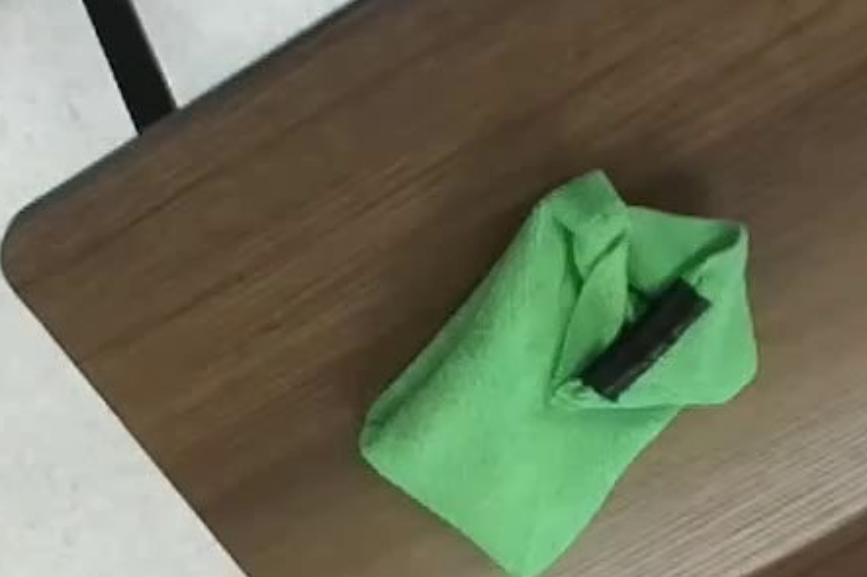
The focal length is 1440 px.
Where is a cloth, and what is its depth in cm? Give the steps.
Pixel: (494, 437)
Endpoints: (452, 525), (705, 219)
Span in the image = √((705 − 452)² + (525 − 219)²) = 397 px
Real span ≈ 15.3 cm
Distance = focal length × real span ÷ span in the image = 1440 × 15.3 ÷ 397 = 55.5 cm
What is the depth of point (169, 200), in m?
0.508
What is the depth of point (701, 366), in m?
0.547
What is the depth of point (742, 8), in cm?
49.3
